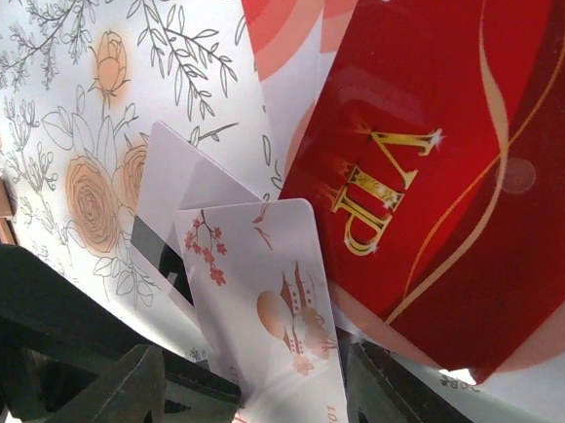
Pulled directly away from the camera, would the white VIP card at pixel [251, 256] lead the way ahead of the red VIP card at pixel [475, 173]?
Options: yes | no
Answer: yes
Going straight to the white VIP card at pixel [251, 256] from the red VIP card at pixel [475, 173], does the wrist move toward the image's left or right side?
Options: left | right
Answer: left
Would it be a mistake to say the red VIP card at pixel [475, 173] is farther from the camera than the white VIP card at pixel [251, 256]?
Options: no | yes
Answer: yes
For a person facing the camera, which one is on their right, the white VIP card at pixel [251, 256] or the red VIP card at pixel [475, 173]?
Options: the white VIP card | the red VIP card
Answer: the white VIP card
